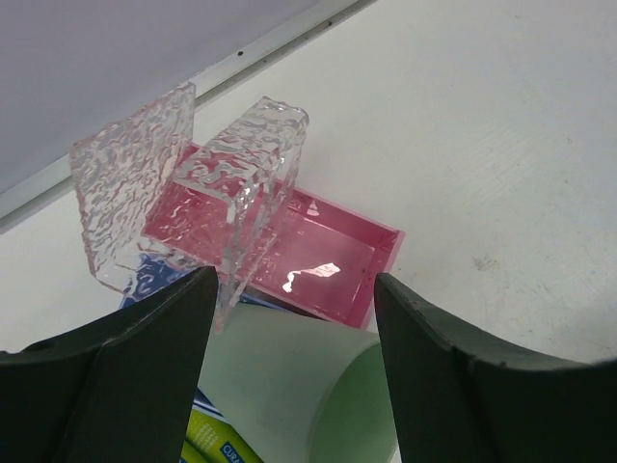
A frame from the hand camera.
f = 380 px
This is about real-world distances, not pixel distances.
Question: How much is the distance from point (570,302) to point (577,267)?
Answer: Straight line: 1.2 inches.

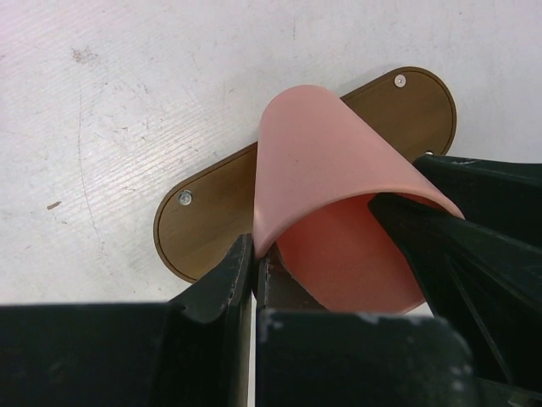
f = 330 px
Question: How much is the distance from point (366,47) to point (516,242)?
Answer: Straight line: 10.9 inches.

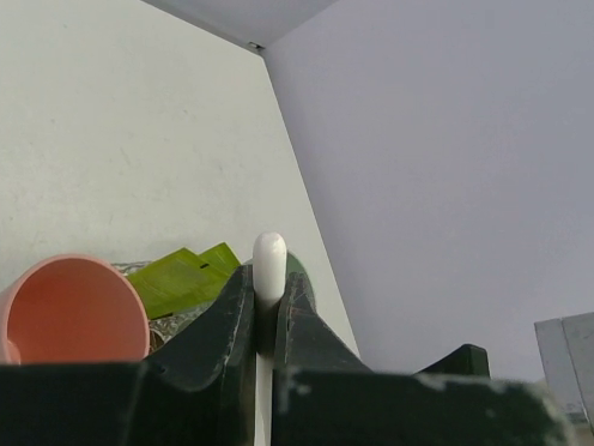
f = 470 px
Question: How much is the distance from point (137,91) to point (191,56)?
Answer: Straight line: 6.2 inches.

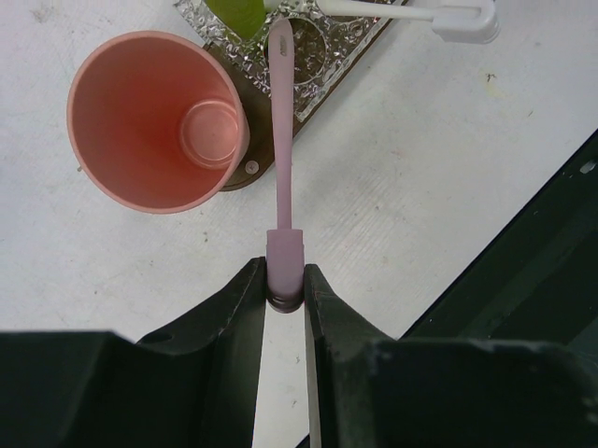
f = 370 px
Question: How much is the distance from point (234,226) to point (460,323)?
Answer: Straight line: 9.6 inches.

